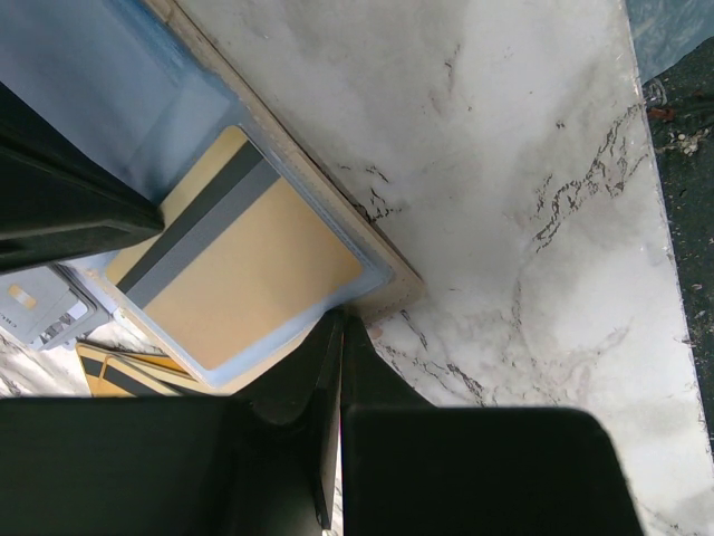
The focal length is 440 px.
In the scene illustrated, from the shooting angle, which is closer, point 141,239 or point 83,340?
point 141,239

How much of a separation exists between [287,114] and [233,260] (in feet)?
0.166

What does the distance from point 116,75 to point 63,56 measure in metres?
0.016

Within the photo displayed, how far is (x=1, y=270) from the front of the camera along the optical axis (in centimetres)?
11.3

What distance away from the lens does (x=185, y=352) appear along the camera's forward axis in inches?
6.66

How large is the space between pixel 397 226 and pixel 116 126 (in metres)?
0.088

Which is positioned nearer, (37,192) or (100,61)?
(37,192)

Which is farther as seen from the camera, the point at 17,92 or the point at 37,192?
the point at 17,92

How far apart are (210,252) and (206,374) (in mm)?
58

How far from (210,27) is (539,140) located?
0.086 m

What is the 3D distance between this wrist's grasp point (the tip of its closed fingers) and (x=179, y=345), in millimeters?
67

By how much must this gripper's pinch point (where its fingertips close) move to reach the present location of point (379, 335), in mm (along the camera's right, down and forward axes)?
(13, 3, 4)

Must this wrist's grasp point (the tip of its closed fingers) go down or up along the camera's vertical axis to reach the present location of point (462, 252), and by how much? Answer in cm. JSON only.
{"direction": "up", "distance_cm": 2.5}

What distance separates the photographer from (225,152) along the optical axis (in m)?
0.123

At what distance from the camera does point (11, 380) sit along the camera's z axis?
9.07 inches

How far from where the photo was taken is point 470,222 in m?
0.123

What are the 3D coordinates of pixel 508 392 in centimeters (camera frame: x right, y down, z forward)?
(5.3, 4.3, 15.6)

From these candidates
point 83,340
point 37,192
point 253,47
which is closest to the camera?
point 37,192

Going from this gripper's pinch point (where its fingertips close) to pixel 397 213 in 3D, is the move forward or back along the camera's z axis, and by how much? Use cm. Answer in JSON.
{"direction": "back", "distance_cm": 2.3}

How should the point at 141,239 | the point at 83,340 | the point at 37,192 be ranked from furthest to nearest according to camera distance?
the point at 83,340 → the point at 141,239 → the point at 37,192

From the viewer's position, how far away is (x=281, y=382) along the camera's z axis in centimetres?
8.7

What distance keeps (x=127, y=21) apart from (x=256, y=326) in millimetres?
96

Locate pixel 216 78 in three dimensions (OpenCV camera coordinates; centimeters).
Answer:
(-3.7, -5.1, 11.3)

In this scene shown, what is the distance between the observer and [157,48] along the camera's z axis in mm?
112

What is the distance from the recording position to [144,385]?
19.4 cm

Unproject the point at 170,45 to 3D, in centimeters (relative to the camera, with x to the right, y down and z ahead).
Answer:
(-4.9, -5.8, 11.1)

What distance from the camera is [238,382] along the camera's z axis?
0.561 feet
